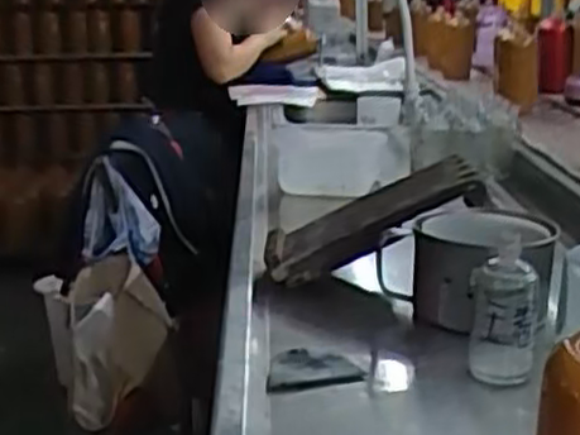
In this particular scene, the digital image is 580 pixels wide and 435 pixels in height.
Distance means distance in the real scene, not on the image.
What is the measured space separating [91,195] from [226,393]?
663 mm

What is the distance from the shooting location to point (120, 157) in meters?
1.438

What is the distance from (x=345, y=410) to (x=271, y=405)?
0.060 metres

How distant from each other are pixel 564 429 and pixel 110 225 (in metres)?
0.970

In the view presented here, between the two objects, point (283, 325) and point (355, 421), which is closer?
point (355, 421)

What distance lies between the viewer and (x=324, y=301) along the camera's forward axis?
0.978 meters

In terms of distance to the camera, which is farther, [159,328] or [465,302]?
[159,328]

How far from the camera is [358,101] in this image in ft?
7.746

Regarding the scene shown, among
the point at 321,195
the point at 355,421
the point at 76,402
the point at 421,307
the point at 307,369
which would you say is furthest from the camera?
the point at 321,195

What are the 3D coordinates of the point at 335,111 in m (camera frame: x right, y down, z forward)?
(0.124, -0.287, 2.533)

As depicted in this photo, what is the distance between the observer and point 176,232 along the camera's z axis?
147.9cm

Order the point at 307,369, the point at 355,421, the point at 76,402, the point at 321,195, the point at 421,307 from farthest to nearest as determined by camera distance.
the point at 321,195 → the point at 76,402 → the point at 421,307 → the point at 307,369 → the point at 355,421

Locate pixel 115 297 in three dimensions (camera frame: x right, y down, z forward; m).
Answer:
(-0.246, 0.113, 1.308)

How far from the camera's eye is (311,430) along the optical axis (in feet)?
2.301

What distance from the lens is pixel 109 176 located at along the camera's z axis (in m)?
1.291

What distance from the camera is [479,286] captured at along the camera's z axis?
0.785 m

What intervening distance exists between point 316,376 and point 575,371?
14.44 inches

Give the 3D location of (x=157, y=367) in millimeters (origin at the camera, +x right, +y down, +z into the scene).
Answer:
(-191, 216, 1336)

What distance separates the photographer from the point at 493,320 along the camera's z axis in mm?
771

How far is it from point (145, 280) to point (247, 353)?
1.791 feet

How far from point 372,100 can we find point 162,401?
4.198 ft

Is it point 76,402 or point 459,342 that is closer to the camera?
point 459,342

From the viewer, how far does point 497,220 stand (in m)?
0.947
